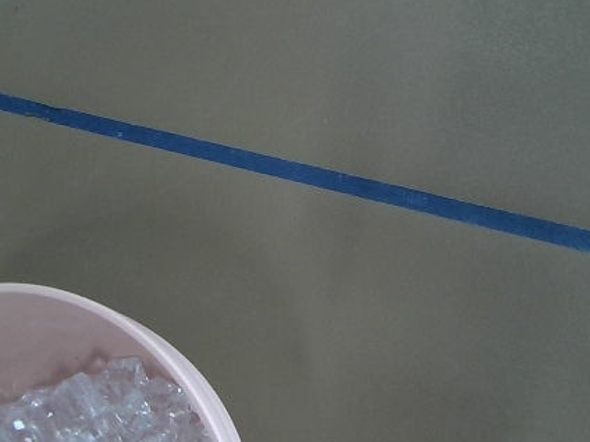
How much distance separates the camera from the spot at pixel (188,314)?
339 millimeters.

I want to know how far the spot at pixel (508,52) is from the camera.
320 millimeters.

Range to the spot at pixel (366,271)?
321 millimeters.

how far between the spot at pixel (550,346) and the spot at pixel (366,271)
92 millimeters.

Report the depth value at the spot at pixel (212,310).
336 millimeters.

